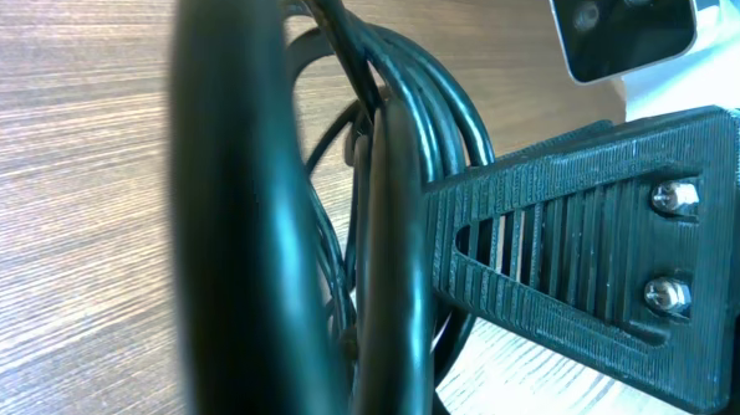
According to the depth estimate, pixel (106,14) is 311 millimetres from the camera.
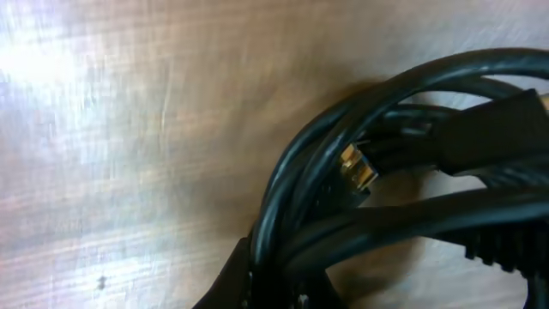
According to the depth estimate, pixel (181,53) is 86 millimetres from the camera.
